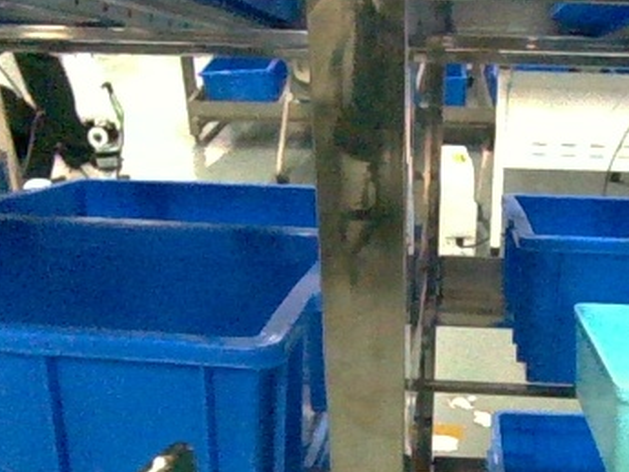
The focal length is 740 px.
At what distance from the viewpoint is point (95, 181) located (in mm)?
1201

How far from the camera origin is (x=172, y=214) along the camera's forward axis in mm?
1180

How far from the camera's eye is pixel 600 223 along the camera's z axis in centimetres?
105.1

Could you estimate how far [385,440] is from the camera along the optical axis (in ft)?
1.146

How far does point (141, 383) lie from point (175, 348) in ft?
0.128

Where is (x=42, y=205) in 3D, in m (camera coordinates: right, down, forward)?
(-0.375, -0.040, 1.099)

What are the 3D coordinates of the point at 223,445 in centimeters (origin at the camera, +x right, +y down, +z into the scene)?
(-5.7, 13.3, 46.9)

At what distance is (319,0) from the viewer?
0.275m

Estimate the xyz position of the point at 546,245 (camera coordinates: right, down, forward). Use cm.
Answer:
(24.4, 0.9, 75.7)

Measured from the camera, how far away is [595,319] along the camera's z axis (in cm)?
75.4

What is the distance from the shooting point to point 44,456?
49.2cm

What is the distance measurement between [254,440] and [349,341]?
0.165 meters

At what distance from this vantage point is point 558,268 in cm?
76.8

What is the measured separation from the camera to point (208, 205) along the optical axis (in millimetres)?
1167

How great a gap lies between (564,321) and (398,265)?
536 mm

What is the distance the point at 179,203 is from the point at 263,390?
75.5 cm
